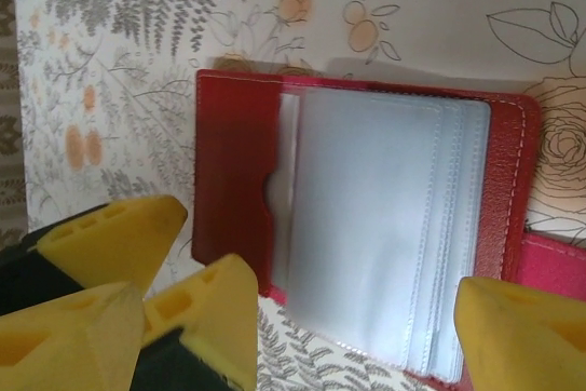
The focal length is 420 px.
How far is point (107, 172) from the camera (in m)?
0.319
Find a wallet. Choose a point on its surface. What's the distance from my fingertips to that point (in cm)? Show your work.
Where the fingertips would meet: pixel (299, 298), depth ~ 9.3 cm
Wallet: pixel (362, 194), depth ~ 15.8 cm
Ahead = object depth - fingertip depth = 15.8 - 9.3 = 6.5 cm
Right of the fingertips ~ 2.4 cm
Down from the fingertips ~ -1.4 cm
Straight-line distance = sqrt(ahead**2 + right**2 + down**2) = sqrt(6.5**2 + 2.4**2 + (-1.4)**2) = 7.1 cm
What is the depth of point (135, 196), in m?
0.291
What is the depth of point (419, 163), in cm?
14.2
